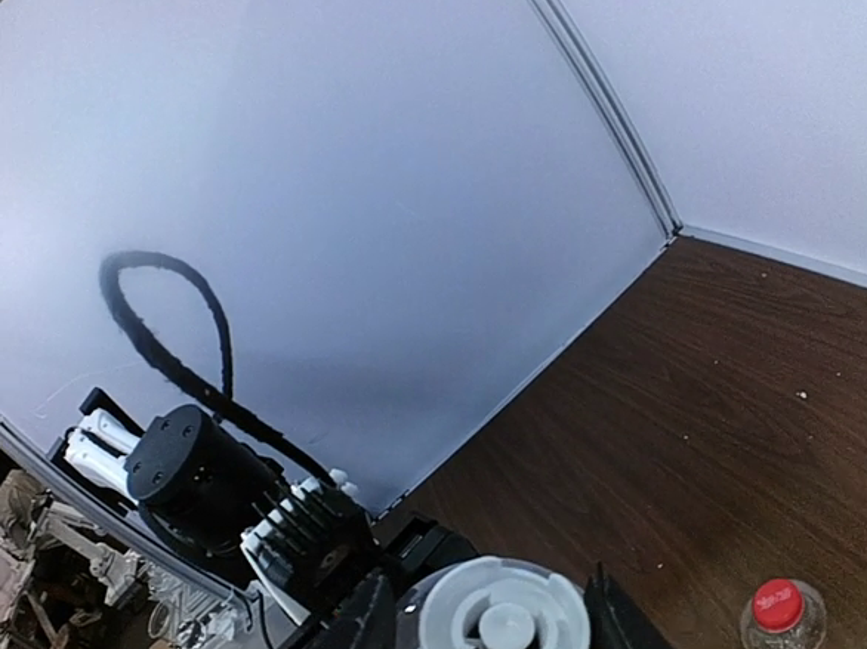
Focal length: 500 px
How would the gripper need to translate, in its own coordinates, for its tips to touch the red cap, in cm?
Right 16.7 cm / down 14.2 cm / forward 8.1 cm
